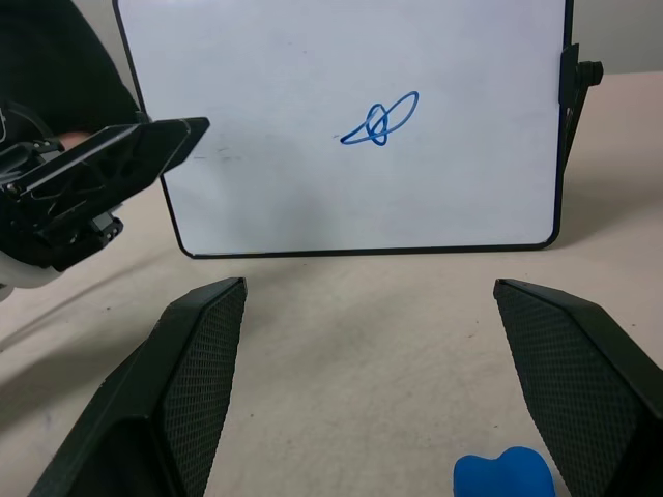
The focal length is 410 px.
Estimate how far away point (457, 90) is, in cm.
24.9
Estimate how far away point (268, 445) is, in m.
0.188
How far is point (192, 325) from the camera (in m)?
0.070
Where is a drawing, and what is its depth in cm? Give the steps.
Position in the image: (374, 134)
Opposite edges: (370, 109), (394, 131)
Size in pixels = √((394 - 370)² + (131 - 109)²) = 33 px
Actual size ≈ 2.1 cm
Depth = focal length × actual size / size in pixels = 410 × 2.1 / 33 = 26.1 cm
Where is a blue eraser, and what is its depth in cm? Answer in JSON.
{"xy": [519, 473], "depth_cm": 14.0}
